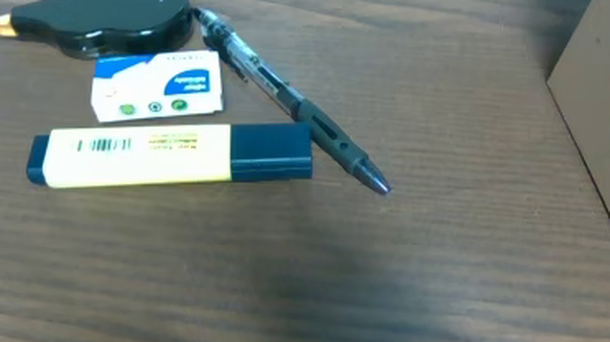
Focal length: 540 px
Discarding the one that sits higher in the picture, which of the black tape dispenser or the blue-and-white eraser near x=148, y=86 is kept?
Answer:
the blue-and-white eraser
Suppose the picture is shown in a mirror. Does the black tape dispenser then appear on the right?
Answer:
yes
